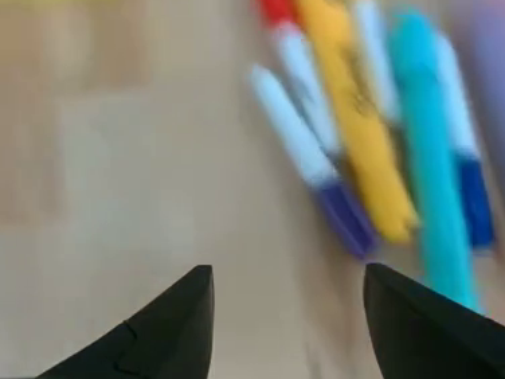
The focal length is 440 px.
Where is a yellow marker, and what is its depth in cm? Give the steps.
Position in the image: (336, 49)
Edge pixels: (335, 112), (373, 99)
Apparent size = √((373 − 335)² + (112 − 99)²) = 40 px
Actual size ≈ 1.5 cm
Distance from the camera = focal length × actual size ÷ apparent size = 440 × 1.5 ÷ 40 = 16.5 cm
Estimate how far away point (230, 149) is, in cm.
17.9
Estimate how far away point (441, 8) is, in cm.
18.7
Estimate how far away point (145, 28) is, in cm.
18.1
